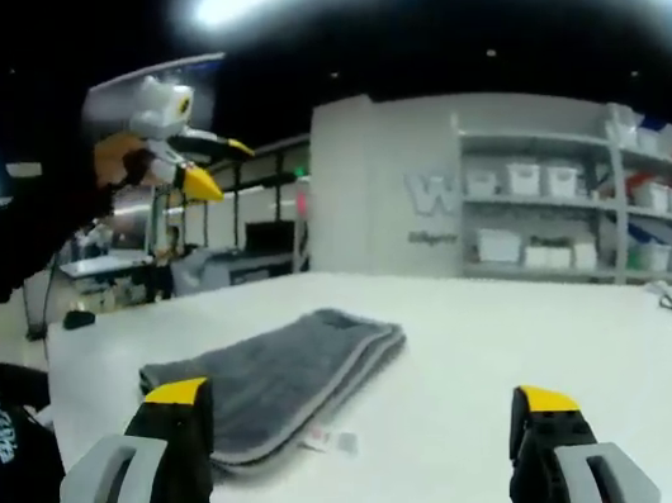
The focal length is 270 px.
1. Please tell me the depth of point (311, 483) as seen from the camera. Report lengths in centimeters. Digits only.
13.4
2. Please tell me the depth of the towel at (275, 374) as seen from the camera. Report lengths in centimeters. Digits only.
24.7
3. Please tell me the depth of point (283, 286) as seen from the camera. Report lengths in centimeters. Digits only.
92.6
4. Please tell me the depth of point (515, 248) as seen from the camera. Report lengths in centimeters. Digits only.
196.9
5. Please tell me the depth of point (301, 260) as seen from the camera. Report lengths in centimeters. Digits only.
305.4
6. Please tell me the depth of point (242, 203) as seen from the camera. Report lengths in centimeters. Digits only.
455.2
